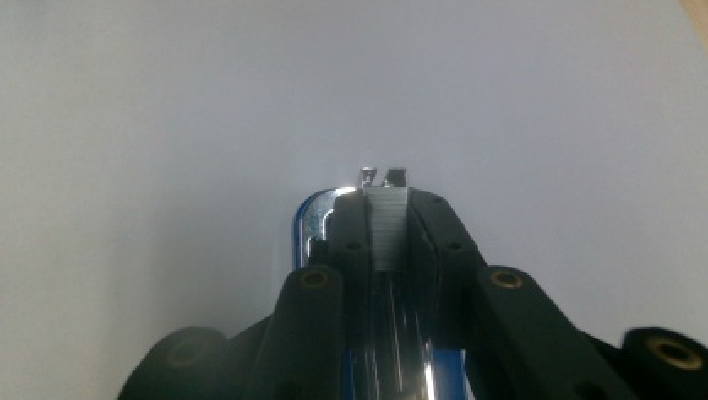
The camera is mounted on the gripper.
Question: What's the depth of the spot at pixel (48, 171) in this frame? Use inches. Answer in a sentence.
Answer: The depth of the spot at pixel (48, 171) is 5.7 inches.

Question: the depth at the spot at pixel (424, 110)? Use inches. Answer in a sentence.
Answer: Relative to the camera, the spot at pixel (424, 110) sits at a depth of 6.8 inches.

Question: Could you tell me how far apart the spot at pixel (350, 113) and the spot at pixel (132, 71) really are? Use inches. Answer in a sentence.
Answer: A straight line from the spot at pixel (350, 113) to the spot at pixel (132, 71) would be 4.0 inches long.

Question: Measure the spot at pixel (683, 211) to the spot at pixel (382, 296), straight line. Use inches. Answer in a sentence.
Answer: Taking depth into account, the spot at pixel (683, 211) and the spot at pixel (382, 296) are 6.4 inches apart.

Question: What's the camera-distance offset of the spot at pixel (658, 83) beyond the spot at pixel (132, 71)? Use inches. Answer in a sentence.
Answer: Relative to the spot at pixel (132, 71), the spot at pixel (658, 83) is further back by 1.1 inches.

